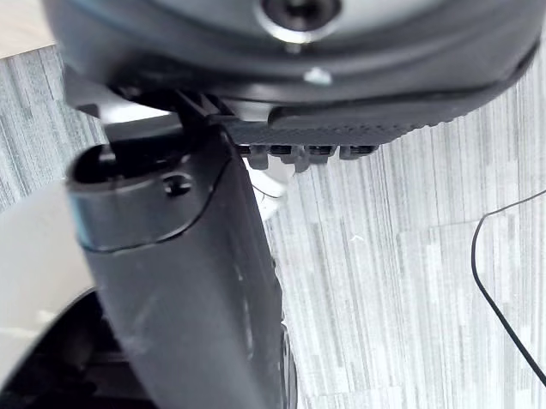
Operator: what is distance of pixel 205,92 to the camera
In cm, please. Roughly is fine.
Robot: 5 cm
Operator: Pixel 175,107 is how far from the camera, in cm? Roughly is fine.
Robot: 5 cm
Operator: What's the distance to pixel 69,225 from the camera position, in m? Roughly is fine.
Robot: 0.11 m
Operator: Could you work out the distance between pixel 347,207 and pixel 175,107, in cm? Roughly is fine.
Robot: 58 cm
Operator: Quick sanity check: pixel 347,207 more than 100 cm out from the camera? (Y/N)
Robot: N
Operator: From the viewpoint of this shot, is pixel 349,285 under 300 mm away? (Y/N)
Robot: N
